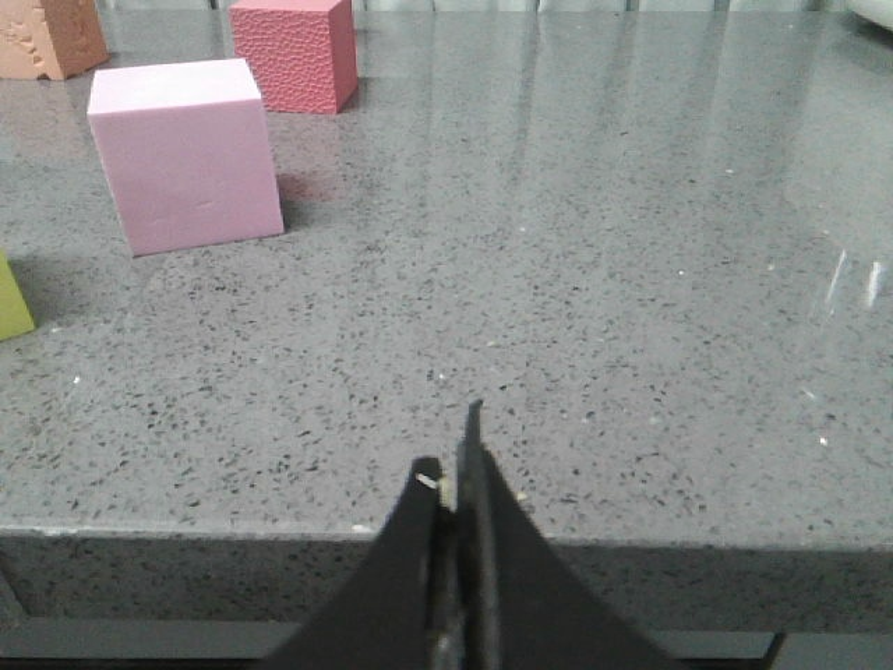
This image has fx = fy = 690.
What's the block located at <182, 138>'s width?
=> It's about 6.1 cm across.
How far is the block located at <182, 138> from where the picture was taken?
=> Roughly 26.5 cm from the viewpoint.
